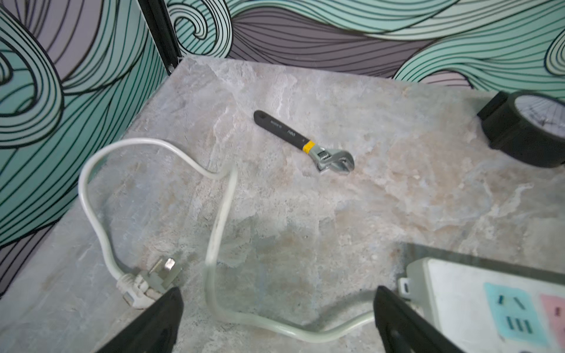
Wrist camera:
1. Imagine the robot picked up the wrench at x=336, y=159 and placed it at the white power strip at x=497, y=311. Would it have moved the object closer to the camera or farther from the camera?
Closer
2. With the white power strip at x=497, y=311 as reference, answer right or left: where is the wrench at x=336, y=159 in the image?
Left
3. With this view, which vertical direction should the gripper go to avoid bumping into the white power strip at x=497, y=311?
Up
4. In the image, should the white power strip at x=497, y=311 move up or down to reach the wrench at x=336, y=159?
Up
